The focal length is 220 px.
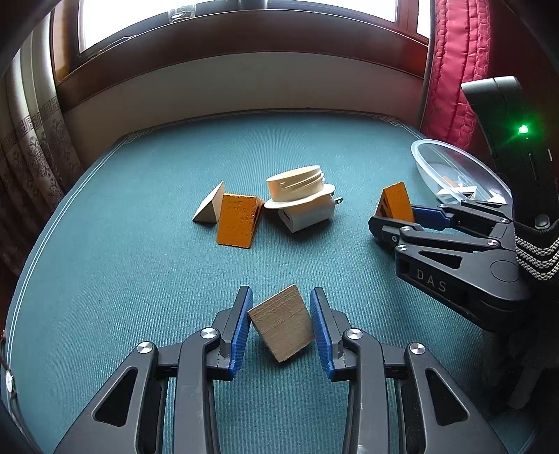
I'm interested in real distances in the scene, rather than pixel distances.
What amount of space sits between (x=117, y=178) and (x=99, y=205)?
0.07 m

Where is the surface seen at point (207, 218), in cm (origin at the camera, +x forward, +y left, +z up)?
(19.2, 6.7, 1.7)

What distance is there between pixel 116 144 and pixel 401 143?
656 mm

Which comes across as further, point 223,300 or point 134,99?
point 134,99

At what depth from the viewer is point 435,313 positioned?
0.13m

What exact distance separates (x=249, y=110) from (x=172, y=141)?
8.38 inches

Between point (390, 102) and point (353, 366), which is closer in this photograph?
point (353, 366)

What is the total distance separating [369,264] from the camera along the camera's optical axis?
0.16 meters

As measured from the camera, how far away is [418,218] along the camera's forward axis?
160 mm

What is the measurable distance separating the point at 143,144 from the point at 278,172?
32.3cm

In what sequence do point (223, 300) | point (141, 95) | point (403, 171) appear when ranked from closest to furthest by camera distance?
point (223, 300), point (403, 171), point (141, 95)

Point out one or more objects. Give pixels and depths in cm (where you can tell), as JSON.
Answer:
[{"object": "clear bowl", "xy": [433, 174]}, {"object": "plain wooden wedge", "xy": [281, 323], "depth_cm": 10.7}, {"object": "desk", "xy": [140, 279], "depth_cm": 15.1}]

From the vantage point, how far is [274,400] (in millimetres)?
98

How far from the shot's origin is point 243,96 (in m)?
0.43

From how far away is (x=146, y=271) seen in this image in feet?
0.51

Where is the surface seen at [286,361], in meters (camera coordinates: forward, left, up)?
(0.115, -0.004, -0.076)

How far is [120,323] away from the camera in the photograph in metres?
0.12

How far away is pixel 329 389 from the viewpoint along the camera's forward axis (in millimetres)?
102
